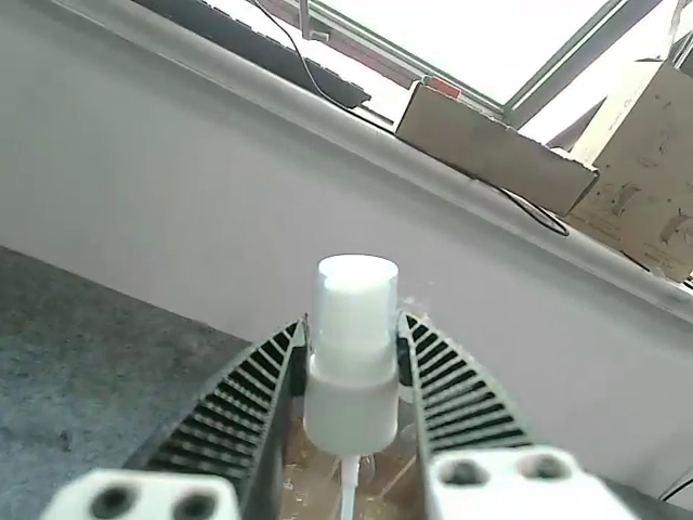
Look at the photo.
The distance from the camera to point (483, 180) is 449 mm.
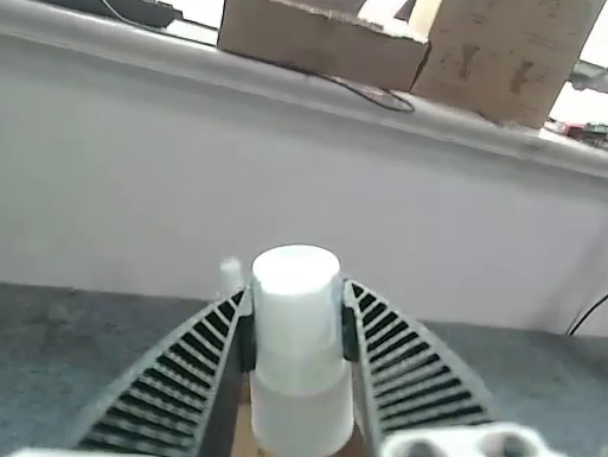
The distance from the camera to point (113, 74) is 438 mm.
